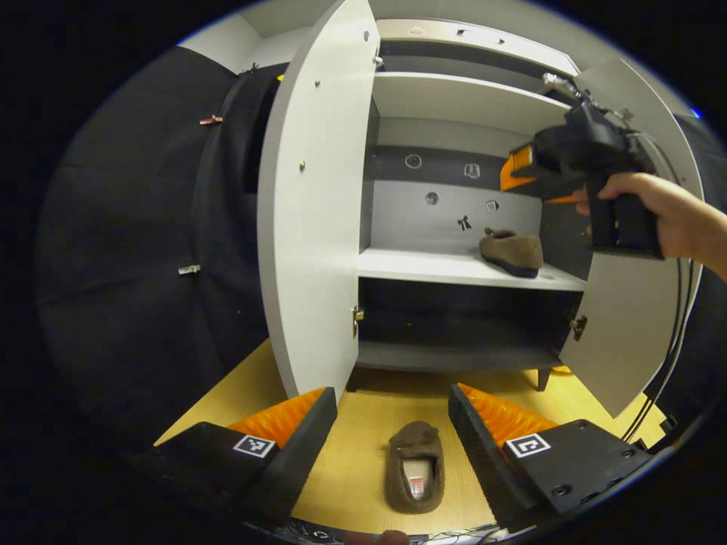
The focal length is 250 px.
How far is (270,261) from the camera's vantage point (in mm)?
162

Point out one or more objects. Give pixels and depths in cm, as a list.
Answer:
- shoe cabinet (465, 99): 37.5 cm
- wooden floor (363, 455): 31.8 cm

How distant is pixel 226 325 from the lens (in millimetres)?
933

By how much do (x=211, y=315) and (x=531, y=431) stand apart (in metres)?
1.114

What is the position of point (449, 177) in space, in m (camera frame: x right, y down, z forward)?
(0.227, -0.297, 0.584)

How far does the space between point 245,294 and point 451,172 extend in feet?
3.025

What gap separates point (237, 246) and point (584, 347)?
3.753 feet

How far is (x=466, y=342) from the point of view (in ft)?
1.636

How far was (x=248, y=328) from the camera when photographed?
38.43 inches

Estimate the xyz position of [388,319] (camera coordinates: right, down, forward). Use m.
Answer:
(0.065, 0.142, 0.625)

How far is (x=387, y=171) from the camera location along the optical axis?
2.001ft

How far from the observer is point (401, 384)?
528 millimetres

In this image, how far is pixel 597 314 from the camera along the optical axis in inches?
10.95

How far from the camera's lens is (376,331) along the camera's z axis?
564 mm

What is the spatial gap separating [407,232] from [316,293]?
1.525 ft

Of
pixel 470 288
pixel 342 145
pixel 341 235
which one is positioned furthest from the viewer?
pixel 470 288

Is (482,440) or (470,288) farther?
(470,288)

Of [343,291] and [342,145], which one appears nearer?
[342,145]
